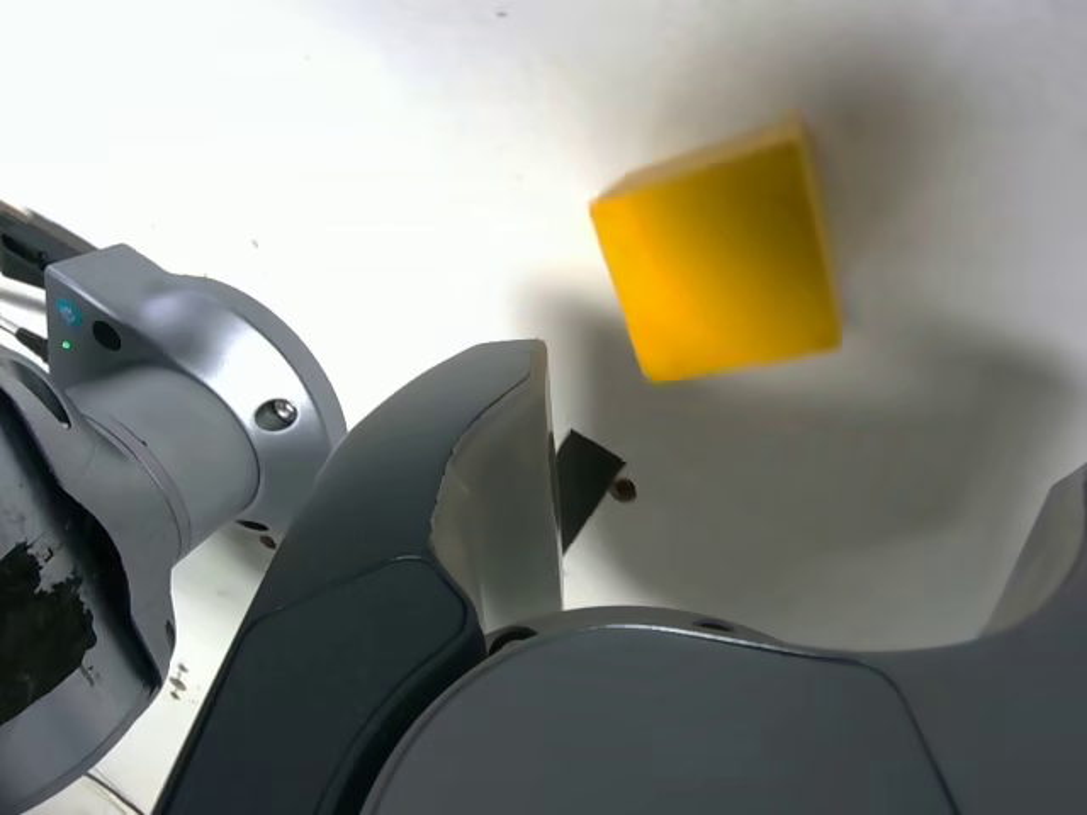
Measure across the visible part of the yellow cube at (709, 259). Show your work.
True size: about 4.0 cm
Edge pixels: (614, 284), (825, 231)
Size in pixels = sqrt((825 - 614)^2 + (284 - 231)^2) = 218 px
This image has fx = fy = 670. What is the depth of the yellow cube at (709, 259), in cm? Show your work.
Distance from the camera = focal length * true size / size in pixels = 670 * 4.0 / 218 = 12.3 cm
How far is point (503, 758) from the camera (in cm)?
5.4
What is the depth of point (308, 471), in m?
0.236
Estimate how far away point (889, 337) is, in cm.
16.0
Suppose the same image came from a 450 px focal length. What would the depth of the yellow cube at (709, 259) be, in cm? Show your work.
Distance from the camera = focal length * true size / size in pixels = 450 * 4.0 / 218 = 8.3 cm
